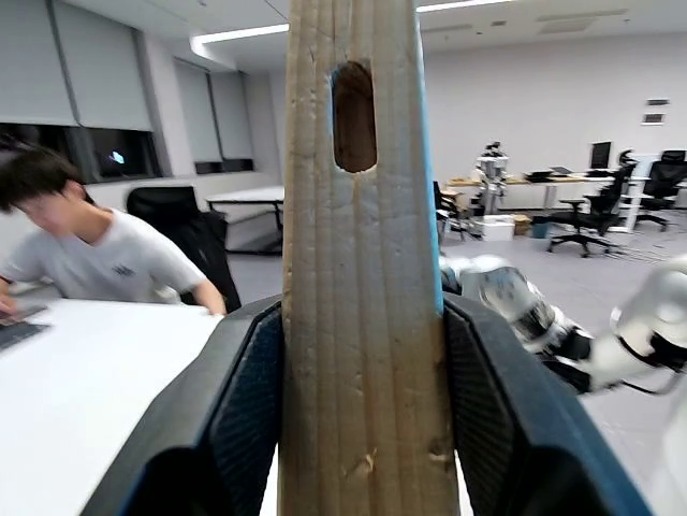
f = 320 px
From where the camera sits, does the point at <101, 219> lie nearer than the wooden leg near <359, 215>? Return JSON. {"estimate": false}
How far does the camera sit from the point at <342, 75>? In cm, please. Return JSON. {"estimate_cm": 9.2}
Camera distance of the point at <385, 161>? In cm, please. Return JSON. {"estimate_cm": 8.6}
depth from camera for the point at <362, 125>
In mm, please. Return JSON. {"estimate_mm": 95}
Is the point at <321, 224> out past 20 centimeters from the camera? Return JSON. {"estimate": false}
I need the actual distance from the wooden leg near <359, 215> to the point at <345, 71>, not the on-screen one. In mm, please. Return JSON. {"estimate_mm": 43}
